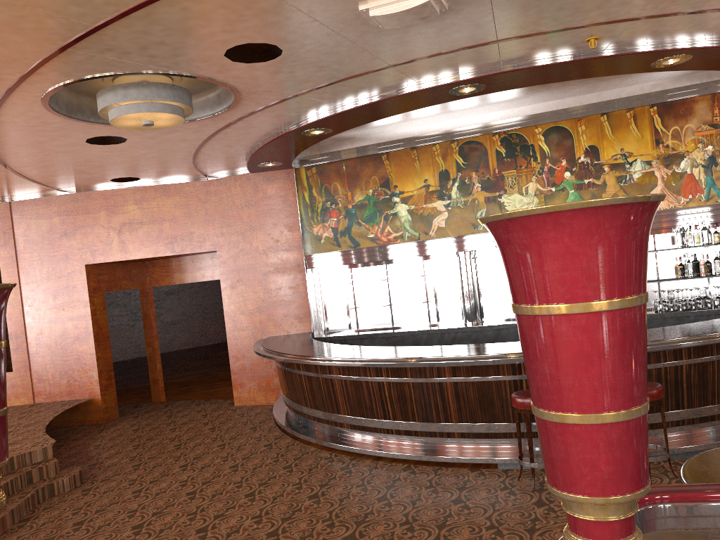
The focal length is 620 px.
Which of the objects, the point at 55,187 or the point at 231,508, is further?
the point at 55,187

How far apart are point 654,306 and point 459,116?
3.52 m

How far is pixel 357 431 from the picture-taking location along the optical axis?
666 cm

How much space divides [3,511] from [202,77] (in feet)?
13.8

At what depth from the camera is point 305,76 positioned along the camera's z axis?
5308mm

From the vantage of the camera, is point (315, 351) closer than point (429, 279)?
Yes

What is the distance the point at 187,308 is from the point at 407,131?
44.0ft

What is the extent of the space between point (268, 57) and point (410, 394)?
3403 millimetres

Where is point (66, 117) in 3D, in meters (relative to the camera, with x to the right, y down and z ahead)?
(-2.67, -1.47, 5.67)

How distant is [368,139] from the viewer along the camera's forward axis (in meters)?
9.00

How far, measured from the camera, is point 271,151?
26.2 feet

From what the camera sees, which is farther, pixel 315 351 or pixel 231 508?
pixel 315 351

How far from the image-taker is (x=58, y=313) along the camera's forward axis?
9620 mm

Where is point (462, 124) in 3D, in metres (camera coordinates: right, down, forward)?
(1.40, -2.10, 8.52)

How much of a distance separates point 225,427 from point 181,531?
11.3 feet

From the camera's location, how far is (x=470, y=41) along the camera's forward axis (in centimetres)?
488

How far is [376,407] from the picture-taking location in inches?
250

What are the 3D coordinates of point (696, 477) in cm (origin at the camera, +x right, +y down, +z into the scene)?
(134, 80, 249)

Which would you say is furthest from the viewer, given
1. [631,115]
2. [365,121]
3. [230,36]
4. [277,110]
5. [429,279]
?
[429,279]

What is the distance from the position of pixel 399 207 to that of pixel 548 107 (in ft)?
7.83

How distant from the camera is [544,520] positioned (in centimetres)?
445

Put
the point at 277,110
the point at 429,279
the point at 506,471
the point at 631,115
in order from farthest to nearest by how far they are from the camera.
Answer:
1. the point at 429,279
2. the point at 631,115
3. the point at 277,110
4. the point at 506,471

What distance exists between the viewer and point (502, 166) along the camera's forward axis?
8.42m
